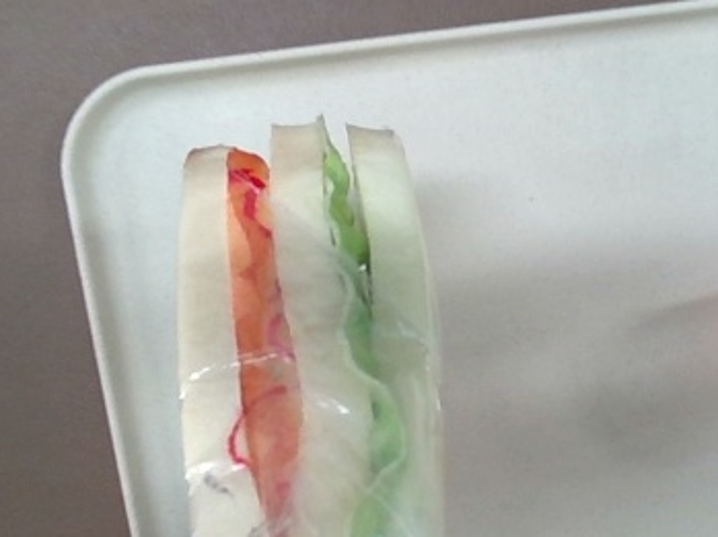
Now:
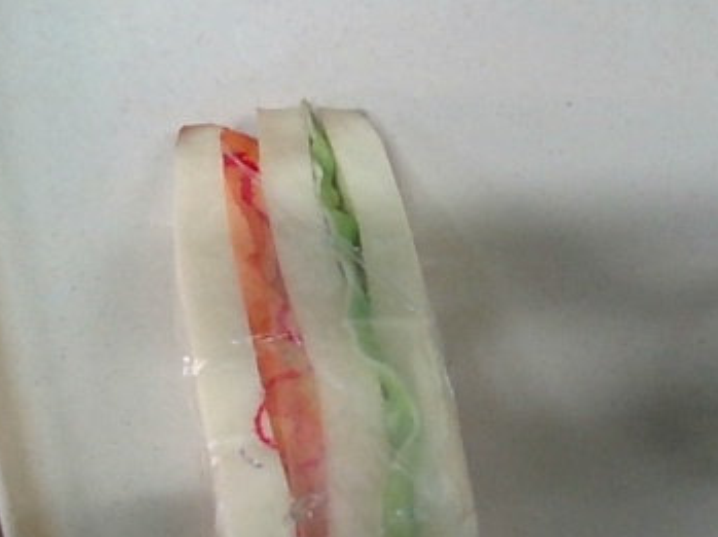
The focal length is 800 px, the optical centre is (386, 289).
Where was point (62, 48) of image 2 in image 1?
[177, 165]
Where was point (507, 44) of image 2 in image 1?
[488, 159]
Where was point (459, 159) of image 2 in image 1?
[456, 238]
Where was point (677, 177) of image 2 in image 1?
[607, 248]
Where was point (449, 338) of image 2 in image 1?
[451, 364]
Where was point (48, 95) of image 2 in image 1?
[166, 198]
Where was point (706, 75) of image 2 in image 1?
[624, 178]
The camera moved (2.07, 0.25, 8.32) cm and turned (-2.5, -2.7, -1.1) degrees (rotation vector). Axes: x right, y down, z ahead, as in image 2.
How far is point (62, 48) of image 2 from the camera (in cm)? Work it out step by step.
Same point in image 1: (177, 165)
Lens distortion: small
With the camera's turn undone = (177, 165) rotated by (2.5, 2.7, 1.1) degrees = (218, 127)
Parallax in x = 218 − 62 = 156 px
Pixels from centre = 218 − 386 = -168 px
Depth = (focal length × move right − pixels from centre × move ahead) / parallax = (800 × 2.07 − (-168) × 8.32) / 156 = (1656 − (-1397.76)) / 156 = 3053.76 / 156 = 19.6 cm
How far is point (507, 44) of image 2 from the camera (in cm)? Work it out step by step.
Same point in image 1: (488, 159)
Lens distortion: small
With the camera's turn undone = (488, 159) rotated by (2.5, 2.7, 1.1) degrees = (530, 124)
Parallax in y = 124 − 44 = 80 px
Pixels from centre = 124 − 289 = -165 px
Depth = (focal length × move down − pixels from centre × move ahead) / parallax = (800 × 0.25 − (-165) × 8.32) / 80 = (200 − (-1372.8)) / 80 = 1572.8 / 80 = 19.7 cm
